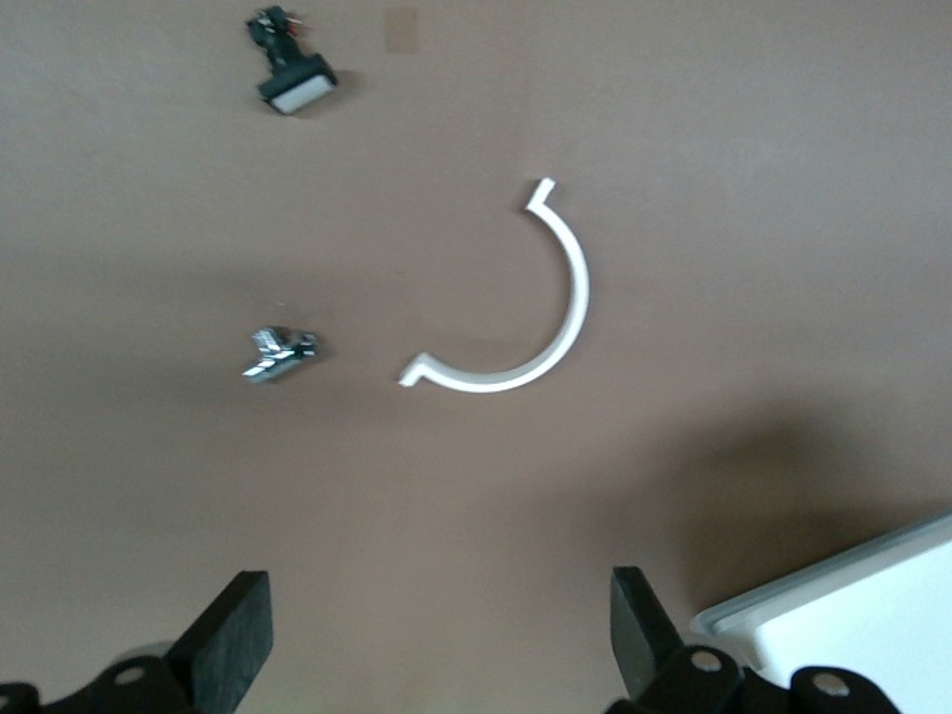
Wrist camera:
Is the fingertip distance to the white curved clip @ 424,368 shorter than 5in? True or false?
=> false
